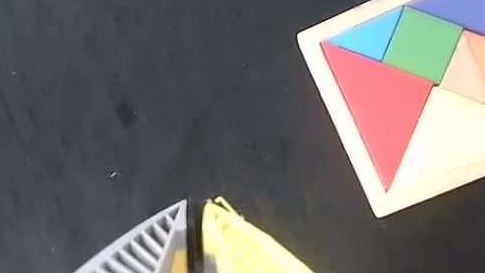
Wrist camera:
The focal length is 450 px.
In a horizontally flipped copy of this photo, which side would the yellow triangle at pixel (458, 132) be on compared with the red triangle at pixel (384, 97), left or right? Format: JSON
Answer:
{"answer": "left"}
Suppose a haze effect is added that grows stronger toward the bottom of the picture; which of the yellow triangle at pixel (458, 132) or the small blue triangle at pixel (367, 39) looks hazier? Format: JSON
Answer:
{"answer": "the yellow triangle"}
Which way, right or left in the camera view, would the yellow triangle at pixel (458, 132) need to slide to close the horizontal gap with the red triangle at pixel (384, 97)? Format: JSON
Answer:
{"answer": "left"}
